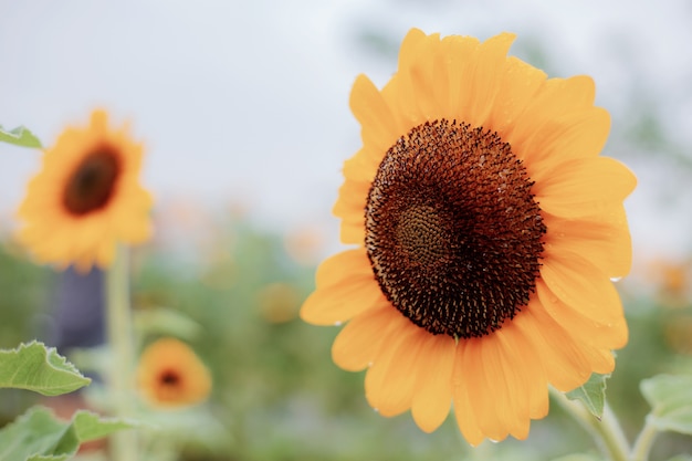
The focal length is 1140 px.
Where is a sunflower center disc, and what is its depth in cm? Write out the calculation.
Position in the image: (453, 230)
Endpoints: (436, 122), (471, 336)
Span in pixels = sqrt((471 - 436)^2 + (336 - 122)^2) = 217 px
Physical span ≈ 8.7 cm
Depth = focal length * physical span / span in pixels = 1140 * 8.7 / 217 = 45.7 cm
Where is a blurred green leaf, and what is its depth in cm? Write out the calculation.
Position in the image: (591, 394)
Endpoints: (588, 409), (597, 374)
Span in pixels = sqrt((597 - 588)^2 + (409 - 374)^2) = 36 px
Physical span ≈ 1.3 cm
Depth = focal length * physical span / span in pixels = 1140 * 1.3 / 36 = 41.2 cm
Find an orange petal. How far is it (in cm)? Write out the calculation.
Position in the image: (584, 187)
Endpoints: (536, 197), (633, 177)
Span in pixels = sqrt((633 - 536)^2 + (197 - 177)^2) = 99 px
Physical span ≈ 3.7 cm
Depth = focal length * physical span / span in pixels = 1140 * 3.7 / 99 = 42.6 cm
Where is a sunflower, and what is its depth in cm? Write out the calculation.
Position in the image: (476, 238)
Endpoints: (470, 440), (483, 42)
Span in pixels = sqrt((483 - 470)^2 + (440 - 42)^2) = 398 px
Physical span ≈ 15.7 cm
Depth = focal length * physical span / span in pixels = 1140 * 15.7 / 398 = 45.0 cm
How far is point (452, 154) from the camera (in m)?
0.456
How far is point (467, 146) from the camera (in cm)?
45.3
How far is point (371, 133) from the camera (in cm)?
47.0
